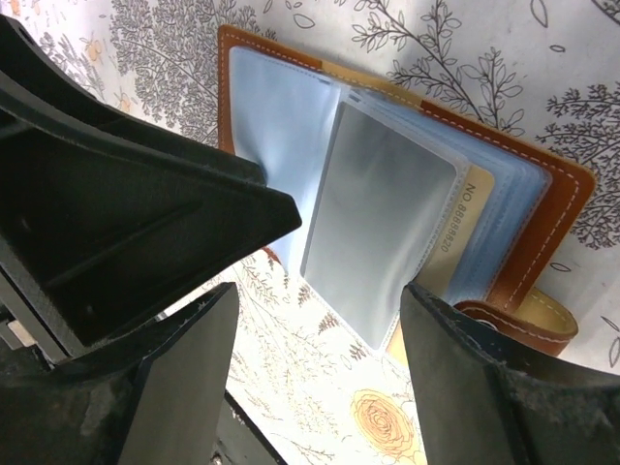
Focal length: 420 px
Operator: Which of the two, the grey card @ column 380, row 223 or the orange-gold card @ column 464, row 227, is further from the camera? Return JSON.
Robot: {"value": "grey card"}
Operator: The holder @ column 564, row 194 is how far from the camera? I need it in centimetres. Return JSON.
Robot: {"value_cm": 11.9}
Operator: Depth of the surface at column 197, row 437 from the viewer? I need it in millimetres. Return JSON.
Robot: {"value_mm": 100}
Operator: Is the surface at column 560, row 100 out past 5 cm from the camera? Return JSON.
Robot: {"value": true}
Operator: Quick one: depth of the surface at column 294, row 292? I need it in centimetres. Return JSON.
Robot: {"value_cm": 22.5}
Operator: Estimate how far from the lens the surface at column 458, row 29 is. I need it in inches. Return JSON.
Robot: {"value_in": 5.0}
